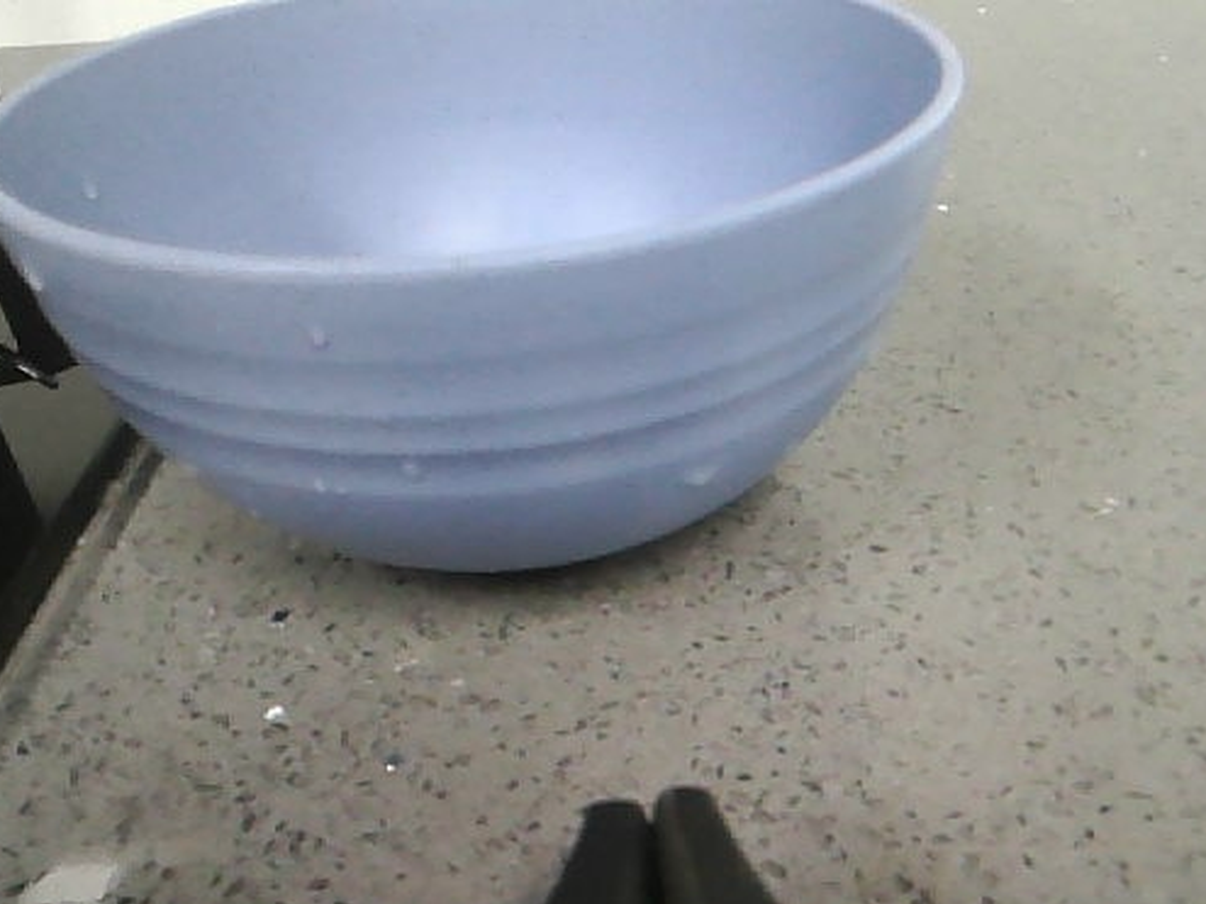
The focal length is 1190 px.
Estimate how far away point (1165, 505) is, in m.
0.22
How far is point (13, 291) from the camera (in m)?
0.29
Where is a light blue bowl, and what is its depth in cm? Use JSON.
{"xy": [478, 271], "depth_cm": 12.9}
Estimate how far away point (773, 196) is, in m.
0.14
